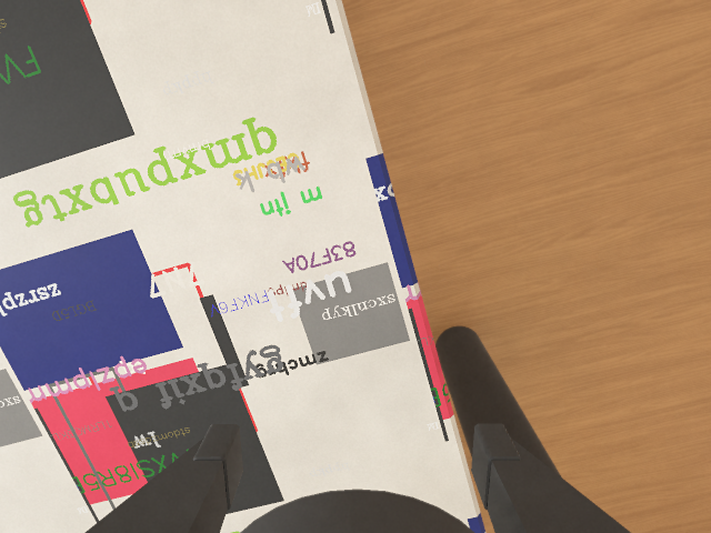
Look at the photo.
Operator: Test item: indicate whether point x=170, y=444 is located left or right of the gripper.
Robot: Left
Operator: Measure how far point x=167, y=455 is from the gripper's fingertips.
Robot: 100 millimeters
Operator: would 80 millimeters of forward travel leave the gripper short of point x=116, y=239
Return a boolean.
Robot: False
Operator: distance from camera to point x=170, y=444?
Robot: 190 millimeters
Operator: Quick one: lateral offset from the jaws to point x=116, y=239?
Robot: 91 millimeters left
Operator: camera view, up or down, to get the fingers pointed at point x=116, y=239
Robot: Up
